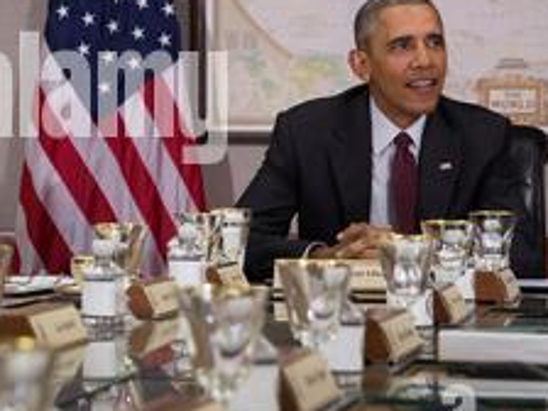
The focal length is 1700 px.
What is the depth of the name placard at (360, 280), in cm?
327.9
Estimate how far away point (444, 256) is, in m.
3.159
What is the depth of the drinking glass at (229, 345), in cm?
162.6
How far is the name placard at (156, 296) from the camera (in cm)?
281.4
